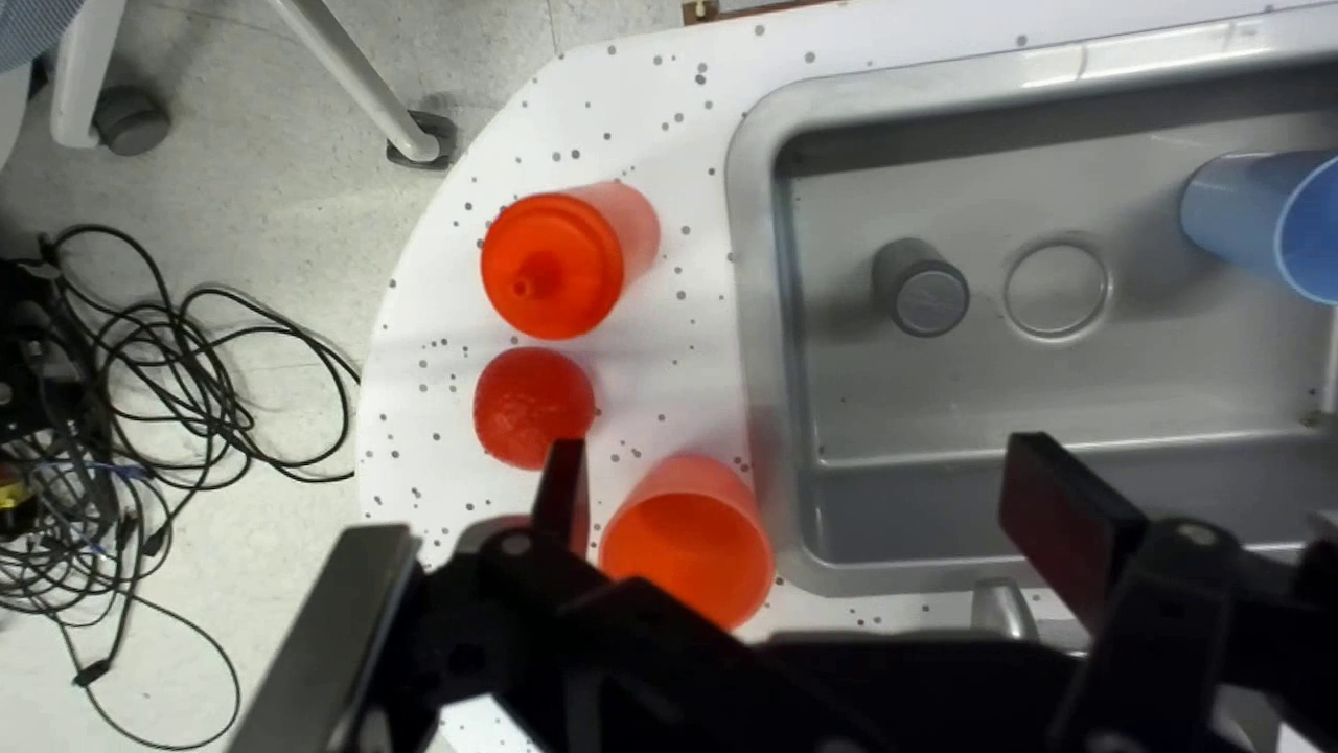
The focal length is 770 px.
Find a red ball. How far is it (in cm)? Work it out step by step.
Pixel: (533, 405)
Edge pixels: (479, 442), (579, 367)
Size in the image = √((579 − 479)² + (442 − 367)²) = 125 px
Physical size ≈ 4.3 cm
Depth = focal length × physical size ÷ size in the image = 770 × 4.3 ÷ 125 = 26.5 cm
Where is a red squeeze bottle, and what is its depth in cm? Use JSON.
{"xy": [570, 260], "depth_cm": 18.8}
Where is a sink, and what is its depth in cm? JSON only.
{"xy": [754, 313], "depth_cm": 26.6}
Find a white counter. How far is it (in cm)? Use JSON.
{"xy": [701, 137], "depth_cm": 25.1}
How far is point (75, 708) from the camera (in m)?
1.220
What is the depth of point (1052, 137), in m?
0.301
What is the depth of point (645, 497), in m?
0.255
